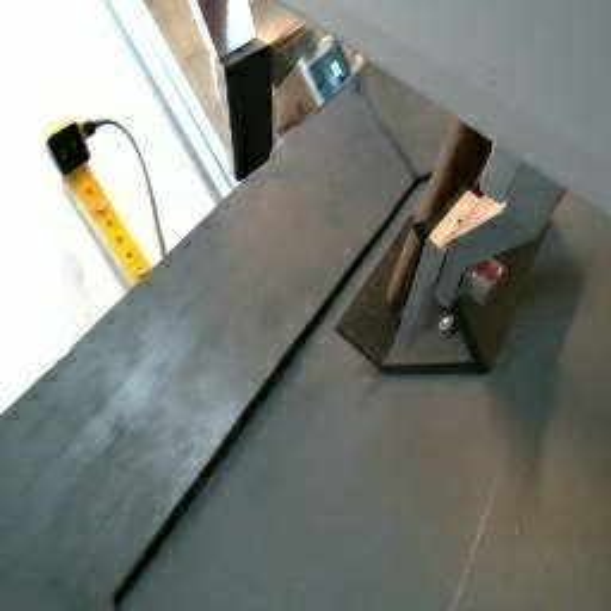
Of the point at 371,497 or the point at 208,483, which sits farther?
the point at 208,483

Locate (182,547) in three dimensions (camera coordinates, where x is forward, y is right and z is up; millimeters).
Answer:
(292, -91, -142)

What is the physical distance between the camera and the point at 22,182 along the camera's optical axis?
49.3 cm

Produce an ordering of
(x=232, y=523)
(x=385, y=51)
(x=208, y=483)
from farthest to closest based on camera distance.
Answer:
(x=208, y=483)
(x=232, y=523)
(x=385, y=51)

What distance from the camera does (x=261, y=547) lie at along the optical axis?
23.1cm

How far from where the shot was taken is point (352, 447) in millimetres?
238

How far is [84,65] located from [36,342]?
298 millimetres

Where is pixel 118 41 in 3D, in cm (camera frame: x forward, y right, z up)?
(54.5, -26.6, 29.5)

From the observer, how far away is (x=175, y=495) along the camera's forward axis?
33.0 cm

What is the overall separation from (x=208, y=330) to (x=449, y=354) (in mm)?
270

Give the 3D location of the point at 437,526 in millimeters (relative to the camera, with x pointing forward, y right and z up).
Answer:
(162, 61, -72)

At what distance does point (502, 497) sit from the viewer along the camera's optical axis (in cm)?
15.2

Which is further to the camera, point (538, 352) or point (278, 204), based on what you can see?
point (278, 204)

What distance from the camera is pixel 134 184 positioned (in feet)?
1.828

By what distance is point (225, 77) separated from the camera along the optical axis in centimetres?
13.6

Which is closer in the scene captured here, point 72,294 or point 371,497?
point 371,497

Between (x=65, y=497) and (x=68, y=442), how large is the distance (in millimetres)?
41

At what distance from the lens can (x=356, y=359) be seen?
31.1 cm

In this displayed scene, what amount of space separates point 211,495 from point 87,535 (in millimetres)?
109

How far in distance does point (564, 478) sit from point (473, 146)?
12.0 cm

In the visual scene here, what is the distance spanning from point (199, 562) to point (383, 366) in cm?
16.7

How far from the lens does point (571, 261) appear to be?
8.57 inches

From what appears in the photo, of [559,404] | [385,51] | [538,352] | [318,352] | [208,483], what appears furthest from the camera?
[318,352]
